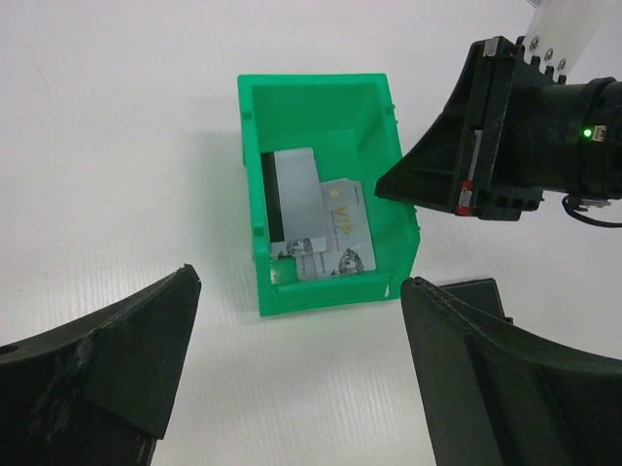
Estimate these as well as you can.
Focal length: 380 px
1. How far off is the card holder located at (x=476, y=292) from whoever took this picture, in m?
I'd say 0.374 metres.
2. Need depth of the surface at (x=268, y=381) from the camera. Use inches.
Looks like 12.3 inches.
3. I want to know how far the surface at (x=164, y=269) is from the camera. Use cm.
Maybe 31.1 centimetres.
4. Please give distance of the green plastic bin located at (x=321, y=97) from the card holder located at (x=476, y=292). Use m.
Approximately 0.238 metres.
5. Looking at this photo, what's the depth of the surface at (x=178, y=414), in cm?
It's roughly 28.8 centimetres from the lens.
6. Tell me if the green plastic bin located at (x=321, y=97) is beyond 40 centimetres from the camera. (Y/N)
N
